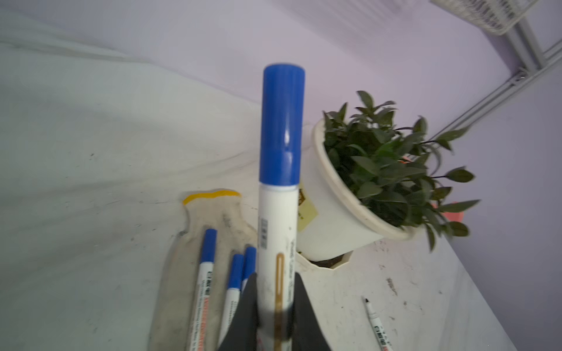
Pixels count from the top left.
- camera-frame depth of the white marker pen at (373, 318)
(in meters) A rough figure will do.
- The white marker pen at (373, 318) sits about 0.28 m away.
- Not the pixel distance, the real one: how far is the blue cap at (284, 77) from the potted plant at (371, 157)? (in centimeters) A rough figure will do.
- 15 cm
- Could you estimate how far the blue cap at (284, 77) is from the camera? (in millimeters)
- The blue cap at (284, 77) sits about 57 mm away.
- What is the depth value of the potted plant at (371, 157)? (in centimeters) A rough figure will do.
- Depth: 18 cm.
